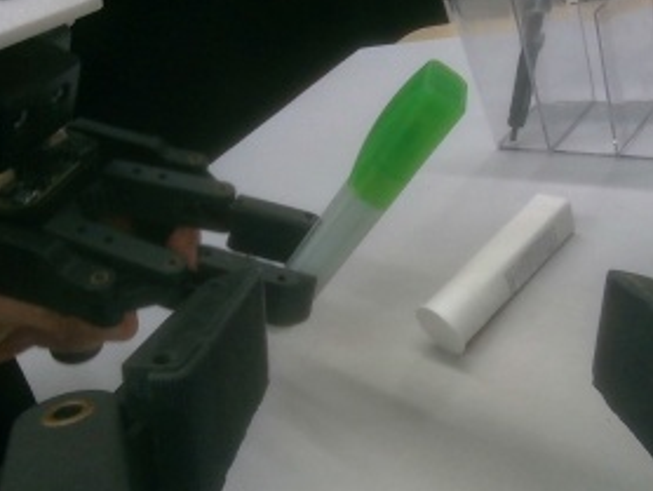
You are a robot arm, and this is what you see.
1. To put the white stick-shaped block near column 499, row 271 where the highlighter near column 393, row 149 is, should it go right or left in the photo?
left
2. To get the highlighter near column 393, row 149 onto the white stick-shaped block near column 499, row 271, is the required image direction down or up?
down
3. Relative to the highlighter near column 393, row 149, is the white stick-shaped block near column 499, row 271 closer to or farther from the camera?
farther
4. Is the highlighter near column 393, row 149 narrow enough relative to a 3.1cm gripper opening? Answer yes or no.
yes
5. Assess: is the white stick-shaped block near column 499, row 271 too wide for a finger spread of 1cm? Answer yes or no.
yes
